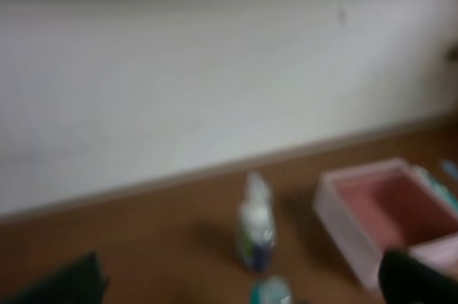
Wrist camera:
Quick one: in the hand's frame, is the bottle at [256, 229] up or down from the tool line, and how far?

22.0 centimeters down

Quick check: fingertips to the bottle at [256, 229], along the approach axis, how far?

roughly 28.7 centimeters

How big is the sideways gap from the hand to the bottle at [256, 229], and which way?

1.8 centimeters to the right

